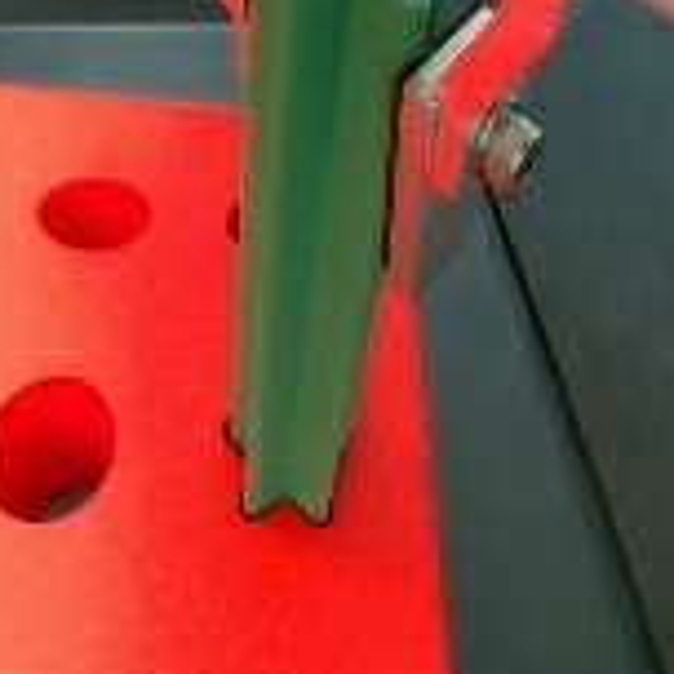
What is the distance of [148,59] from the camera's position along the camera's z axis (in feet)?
1.160

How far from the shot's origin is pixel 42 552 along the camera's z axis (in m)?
0.176

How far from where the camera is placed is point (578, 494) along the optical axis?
26.4cm

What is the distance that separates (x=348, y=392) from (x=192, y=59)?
0.244 m

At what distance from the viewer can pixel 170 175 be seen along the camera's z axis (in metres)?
0.246

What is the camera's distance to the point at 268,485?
0.184 metres

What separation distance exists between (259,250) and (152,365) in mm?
77

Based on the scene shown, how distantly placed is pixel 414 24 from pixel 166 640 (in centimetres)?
12.4

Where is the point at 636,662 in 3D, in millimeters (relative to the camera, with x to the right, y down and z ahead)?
(101, 82, 236)

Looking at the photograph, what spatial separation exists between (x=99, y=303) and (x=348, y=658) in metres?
0.110

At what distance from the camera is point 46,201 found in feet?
0.768

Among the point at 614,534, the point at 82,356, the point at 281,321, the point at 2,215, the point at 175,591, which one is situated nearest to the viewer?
the point at 281,321

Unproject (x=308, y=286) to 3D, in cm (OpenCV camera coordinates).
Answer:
(-0.6, -0.8, 14.8)

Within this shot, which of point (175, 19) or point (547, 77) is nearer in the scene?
point (547, 77)

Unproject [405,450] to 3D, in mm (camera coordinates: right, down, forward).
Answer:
(20, 25, 205)

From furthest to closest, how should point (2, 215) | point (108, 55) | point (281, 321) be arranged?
point (108, 55) → point (2, 215) → point (281, 321)

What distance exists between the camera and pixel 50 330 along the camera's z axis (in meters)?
0.208

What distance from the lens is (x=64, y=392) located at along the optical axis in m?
0.204

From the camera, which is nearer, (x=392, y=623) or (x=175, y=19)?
(x=392, y=623)

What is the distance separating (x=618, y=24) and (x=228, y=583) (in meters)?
0.251

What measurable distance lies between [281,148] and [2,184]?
15.1 centimetres

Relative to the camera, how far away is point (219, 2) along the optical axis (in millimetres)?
370
